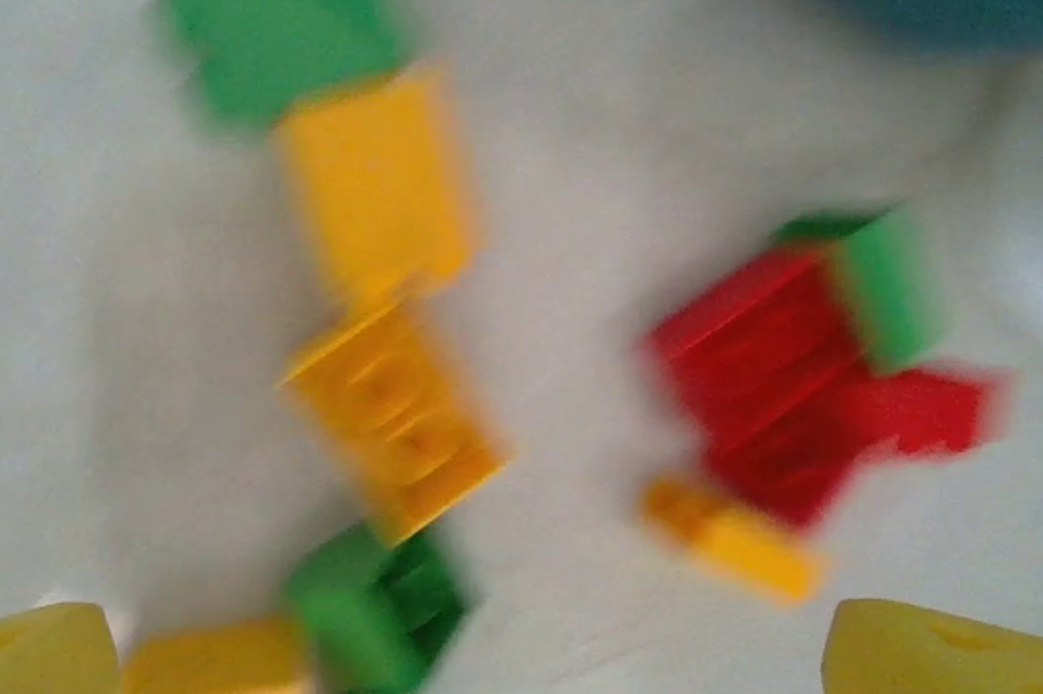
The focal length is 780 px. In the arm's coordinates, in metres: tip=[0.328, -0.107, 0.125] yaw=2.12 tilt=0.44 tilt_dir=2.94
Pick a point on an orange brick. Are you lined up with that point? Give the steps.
Orange brick: pixel (397, 417)
Where the gripper would land: (347, 457)
Error right in the image ≈ 0.012 m
Error up in the image ≈ 0.009 m
Image right, in the arm's axes = (cos(yaw), sin(yaw)) = (cos(2.12), sin(2.12)) = (-0.522, 0.853)
Image up, in the arm's axes = (-sin(yaw), cos(yaw)) = (-0.853, -0.522)
Move = error right · image right + error up · image up = 0.012 · (-0.522, 0.853) + 0.009 · (-0.853, -0.522) = (-0.014, 0.006) m
Goal = tip + move = (0.328, -0.107) + (-0.014, 0.006) = (0.314, -0.101) m
Distance to move = √((-0.014)² + 0.006²) = 0.015 m
Lined up (within 0.02 m)? 0.015 < 0.02, so yes
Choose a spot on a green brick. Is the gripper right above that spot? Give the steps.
Green brick: pixel (377, 615)
Where the gripper would land: (347, 457)
Error right in the image ≈ 0.004 m
Error up in the image ≈ -0.033 m
Image right, in the arm's axes = (cos(yaw), sin(yaw)) = (cos(2.12), sin(2.12)) = (-0.522, 0.853)
Image up, in the arm's axes = (-sin(yaw), cos(yaw)) = (-0.853, -0.522)
Move = error right · image right + error up · image up = 0.004 · (-0.522, 0.853) + (-0.033) · (-0.853, -0.522) = (0.026, 0.021) m
Goal = tip + move = (0.328, -0.107) + (0.026, 0.021) = (0.354, -0.086) m
Distance to move = √(0.026² + 0.021²) = 0.033 m
Lined up (within 0.02 m)? 0.033 ≥ 0.02, so no
